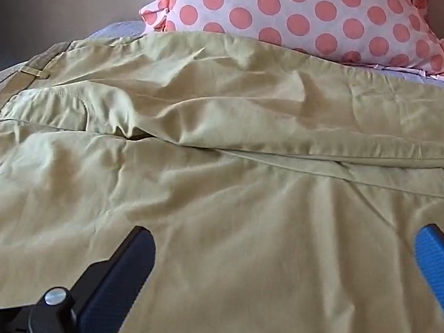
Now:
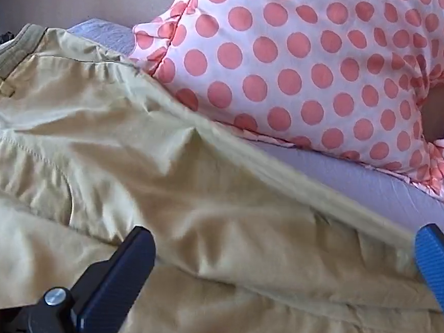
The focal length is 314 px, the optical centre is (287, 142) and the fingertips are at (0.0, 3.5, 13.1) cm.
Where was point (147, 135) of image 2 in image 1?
[155, 72]
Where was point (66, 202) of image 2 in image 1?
[83, 116]
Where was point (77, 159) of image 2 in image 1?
[89, 85]
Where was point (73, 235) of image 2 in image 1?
[86, 133]
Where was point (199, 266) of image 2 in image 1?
[180, 136]
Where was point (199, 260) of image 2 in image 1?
[180, 131]
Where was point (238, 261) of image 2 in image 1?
[214, 127]
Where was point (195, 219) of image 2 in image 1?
[177, 105]
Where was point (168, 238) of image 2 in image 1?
[153, 117]
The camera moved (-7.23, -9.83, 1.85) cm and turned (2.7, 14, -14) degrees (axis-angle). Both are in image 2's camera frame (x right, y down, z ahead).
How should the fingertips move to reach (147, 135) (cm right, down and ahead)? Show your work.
Match in image 1: (155, 72)
Lens distortion: too large to triangulate
Depth by eye: about 26.2 cm
Right of the camera: about -12.5 cm
Down from the camera: about -0.6 cm
Offset = (right, down, depth) - fingertips = (-12.5, -0.6, 26.2) - (0.0, 3.5, 13.1) = (-12.5, -4.1, 13.1) cm
If I closed now, would that point be between the fingertips? no
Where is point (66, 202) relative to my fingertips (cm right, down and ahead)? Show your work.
Match in image 1: (83, 116)
Lens distortion: too large to triangulate
Depth by eye: about 16.3 cm
Right of the camera: about -14.2 cm
Down from the camera: about 3.8 cm
Offset = (right, down, depth) - fingertips = (-14.2, 3.8, 16.3) - (0.0, 3.5, 13.1) = (-14.2, 0.3, 3.2) cm
If I closed now, would that point be between the fingertips? no
